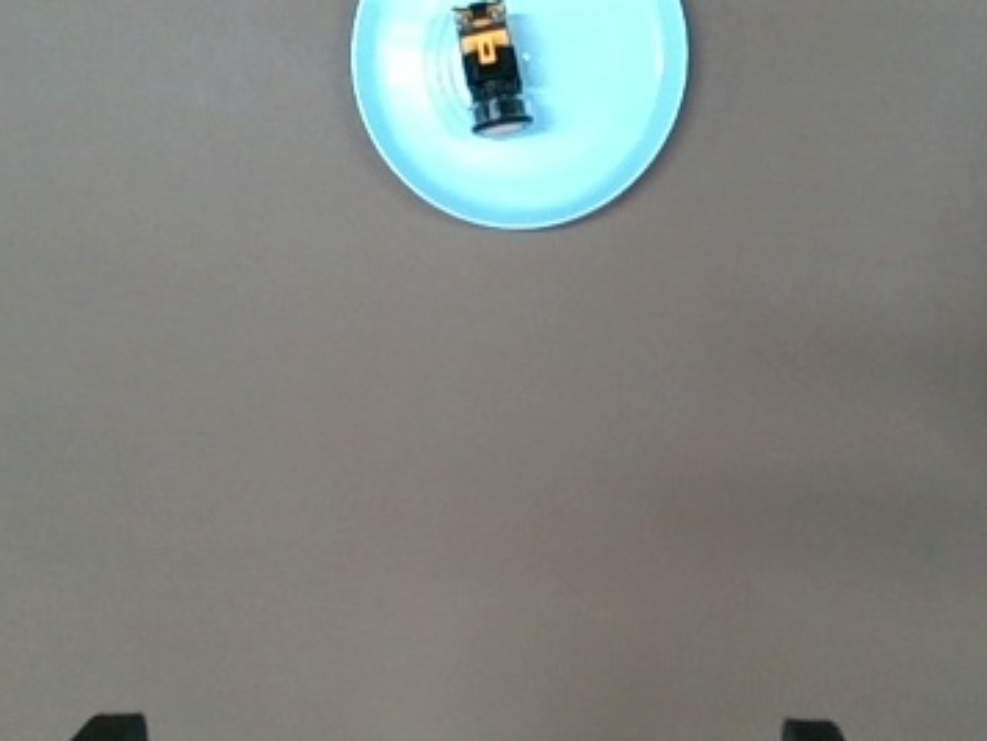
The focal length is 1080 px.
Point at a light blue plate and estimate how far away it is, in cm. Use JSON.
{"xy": [598, 29], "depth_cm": 59.4}
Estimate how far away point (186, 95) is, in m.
0.620
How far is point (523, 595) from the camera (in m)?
0.663
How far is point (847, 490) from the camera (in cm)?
63.9
